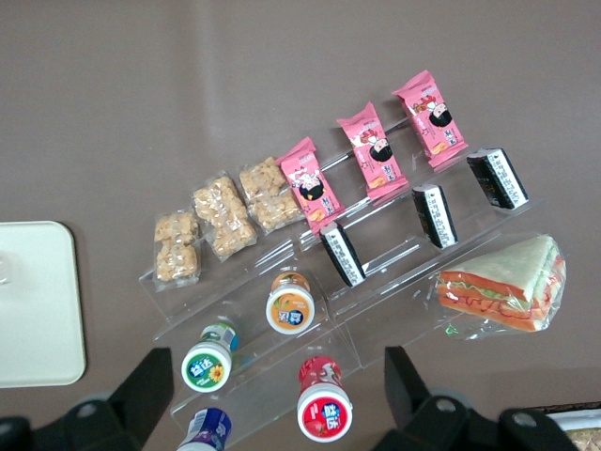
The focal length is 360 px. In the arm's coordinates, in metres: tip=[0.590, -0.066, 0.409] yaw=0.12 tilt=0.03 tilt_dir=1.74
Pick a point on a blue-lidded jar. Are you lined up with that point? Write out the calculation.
Blue-lidded jar: at (207, 429)
Where the gripper would land: (300, 234)
Gap right in the picture ~ -0.103 m
Gap up in the picture ~ -0.193 m
Picture right, in the arm's axes = (cos(yaw), sin(yaw)) = (cos(0.12), sin(0.12)) = (0.993, 0.120)
Picture up, in the arm's axes = (-sin(yaw), cos(yaw)) = (-0.120, 0.993)
Move = gap right * picture right + gap up * picture up = -0.103 * (0.993, 0.120) + (-0.193) * (-0.120, 0.993) = (-0.079, -0.204) m
Target = tip + move = (0.590, -0.066) + (-0.079, -0.204) = (0.511, -0.270) m
Length of the move = sqrt((-0.079)**2 + (-0.204)**2) = 0.219 m
Lined up (within 0.02 m)? 0.219 >= 0.02, so no
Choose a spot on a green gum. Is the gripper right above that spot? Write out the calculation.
Green gum: at (208, 362)
Where the gripper would land: (300, 234)
Gap right in the picture ~ -0.105 m
Gap up in the picture ~ -0.125 m
Picture right, in the arm's axes = (cos(yaw), sin(yaw)) = (cos(0.12), sin(0.12)) = (0.993, 0.120)
Picture up, in the arm's axes = (-sin(yaw), cos(yaw)) = (-0.120, 0.993)
Move = gap right * picture right + gap up * picture up = -0.105 * (0.993, 0.120) + (-0.125) * (-0.120, 0.993) = (-0.089, -0.137) m
Target = tip + move = (0.590, -0.066) + (-0.089, -0.137) = (0.501, -0.203) m
Length of the move = sqrt((-0.089)**2 + (-0.137)**2) = 0.163 m
Lined up (within 0.02 m)? 0.163 >= 0.02, so no
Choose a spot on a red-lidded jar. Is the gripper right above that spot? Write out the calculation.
Red-lidded jar: at (324, 406)
Where the gripper would land: (300, 234)
Gap right in the picture ~ 0.025 m
Gap up in the picture ~ -0.145 m
Picture right, in the arm's axes = (cos(yaw), sin(yaw)) = (cos(0.12), sin(0.12)) = (0.993, 0.120)
Picture up, in the arm's axes = (-sin(yaw), cos(yaw)) = (-0.120, 0.993)
Move = gap right * picture right + gap up * picture up = 0.025 * (0.993, 0.120) + (-0.145) * (-0.120, 0.993) = (0.042, -0.141) m
Target = tip + move = (0.590, -0.066) + (0.042, -0.141) = (0.632, -0.207) m
Length of the move = sqrt(0.042**2 + (-0.141)**2) = 0.147 m
Lined up (within 0.02 m)? 0.147 >= 0.02, so no
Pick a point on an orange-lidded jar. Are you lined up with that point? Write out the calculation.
Orange-lidded jar: at (290, 308)
Where the gripper would land: (300, 234)
Gap right in the picture ~ -0.010 m
Gap up in the picture ~ -0.064 m
Picture right, in the arm's axes = (cos(yaw), sin(yaw)) = (cos(0.12), sin(0.12)) = (0.993, 0.120)
Picture up, in the arm's axes = (-sin(yaw), cos(yaw)) = (-0.120, 0.993)
Move = gap right * picture right + gap up * picture up = -0.010 * (0.993, 0.120) + (-0.064) * (-0.120, 0.993) = (-0.002, -0.065) m
Target = tip + move = (0.590, -0.066) + (-0.002, -0.065) = (0.588, -0.131) m
Length of the move = sqrt((-0.002)**2 + (-0.065)**2) = 0.065 m
Lined up (within 0.02 m)? 0.065 >= 0.02, so no
